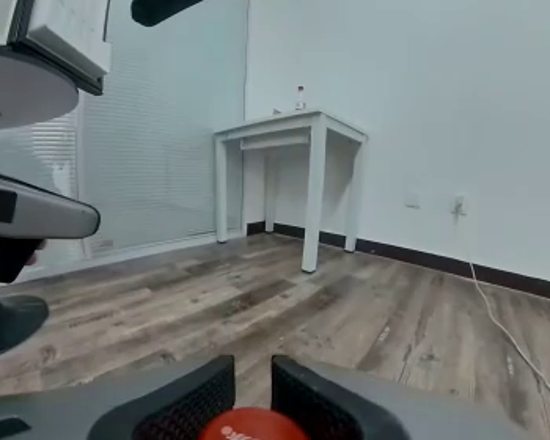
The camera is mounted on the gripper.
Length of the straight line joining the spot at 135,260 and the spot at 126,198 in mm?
~349 mm
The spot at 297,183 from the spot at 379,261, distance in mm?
Roughly 840 mm.
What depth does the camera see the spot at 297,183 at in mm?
Estimated at 1836 mm.
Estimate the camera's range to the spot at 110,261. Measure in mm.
Close to 1109 mm.
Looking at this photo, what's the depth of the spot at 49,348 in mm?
I'd estimate 431 mm.
